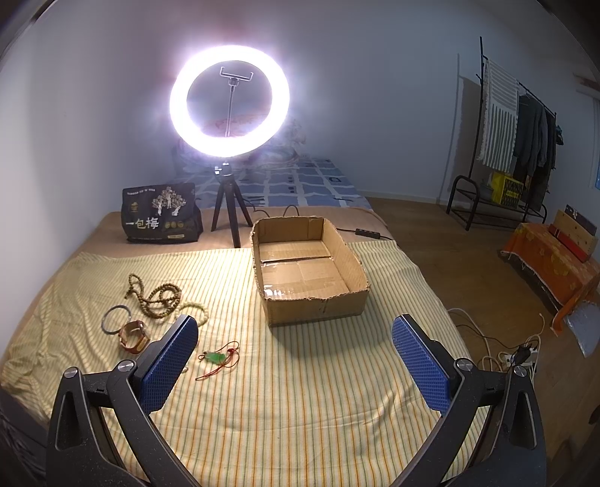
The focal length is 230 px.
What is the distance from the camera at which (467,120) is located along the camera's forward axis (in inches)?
56.72

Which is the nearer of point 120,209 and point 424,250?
point 120,209

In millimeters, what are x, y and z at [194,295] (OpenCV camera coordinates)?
(-186, 85, 391)

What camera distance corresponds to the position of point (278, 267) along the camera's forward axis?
18.41 inches

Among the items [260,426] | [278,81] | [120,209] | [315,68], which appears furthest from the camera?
[315,68]

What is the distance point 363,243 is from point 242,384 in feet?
1.417

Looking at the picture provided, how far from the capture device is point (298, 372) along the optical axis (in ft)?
0.916

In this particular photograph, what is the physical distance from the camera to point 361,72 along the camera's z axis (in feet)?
4.325

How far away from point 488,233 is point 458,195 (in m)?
0.563

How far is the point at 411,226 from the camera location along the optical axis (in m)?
1.465

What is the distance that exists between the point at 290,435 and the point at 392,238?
0.557 m

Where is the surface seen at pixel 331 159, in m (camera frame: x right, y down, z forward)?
(0.284, -0.712, 1.713)

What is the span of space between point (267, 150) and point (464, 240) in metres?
1.454

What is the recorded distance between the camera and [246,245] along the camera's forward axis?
21.86 inches

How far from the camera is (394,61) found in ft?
4.076

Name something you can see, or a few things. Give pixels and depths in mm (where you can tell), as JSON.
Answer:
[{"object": "orange-covered box", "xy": [551, 259]}, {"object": "pendant", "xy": [216, 358], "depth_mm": 289}, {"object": "empty cardboard box", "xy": [308, 270], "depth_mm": 464}, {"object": "clothes rack", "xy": [518, 131]}]

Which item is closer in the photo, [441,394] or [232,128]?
[441,394]

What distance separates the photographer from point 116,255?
0.478 m
